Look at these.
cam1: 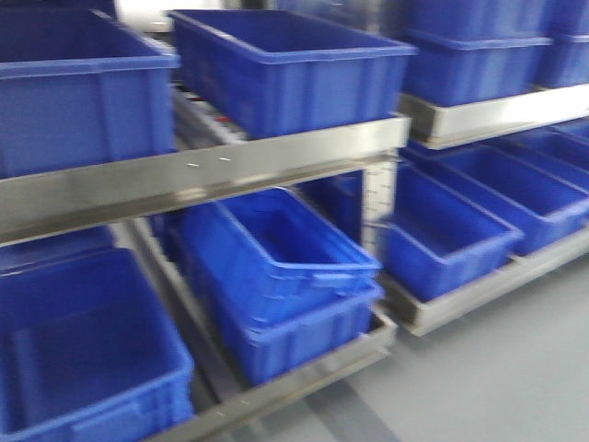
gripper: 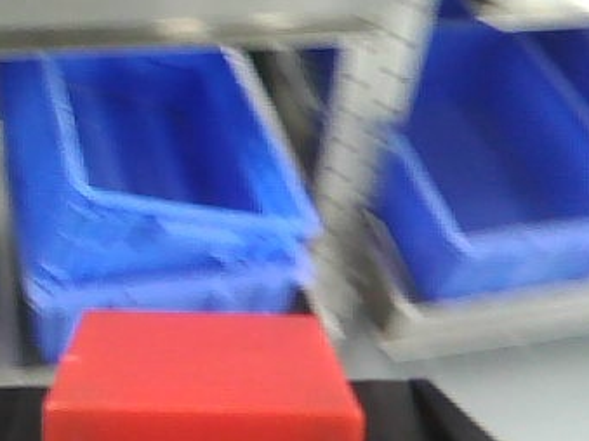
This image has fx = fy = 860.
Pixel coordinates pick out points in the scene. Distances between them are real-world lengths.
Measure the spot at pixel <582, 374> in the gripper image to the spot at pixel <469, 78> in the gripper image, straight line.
The real-world distance between the spot at pixel <582, 374> in the gripper image and the spot at pixel <469, 78> in the gripper image is approximately 0.55 meters.
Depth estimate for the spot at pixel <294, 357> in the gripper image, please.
The spot at pixel <294, 357> in the gripper image is at a depth of 0.11 meters.
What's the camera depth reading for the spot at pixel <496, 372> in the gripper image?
The camera sees the spot at pixel <496, 372> in the gripper image at a depth of 1.54 meters.
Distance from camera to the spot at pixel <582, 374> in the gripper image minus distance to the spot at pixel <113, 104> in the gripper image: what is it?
From the camera, the spot at pixel <582, 374> in the gripper image is more distant than the spot at pixel <113, 104> in the gripper image by 0.28 meters.
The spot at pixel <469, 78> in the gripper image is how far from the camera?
Along the camera's viewing axis, the spot at pixel <469, 78> in the gripper image is 1.58 meters out.
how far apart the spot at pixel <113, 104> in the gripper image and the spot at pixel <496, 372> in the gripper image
Taking depth into account, the spot at pixel <113, 104> in the gripper image and the spot at pixel <496, 372> in the gripper image are 0.80 meters apart.
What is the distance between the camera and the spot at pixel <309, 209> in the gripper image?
The image puts the spot at pixel <309, 209> in the gripper image at a depth of 1.07 meters.
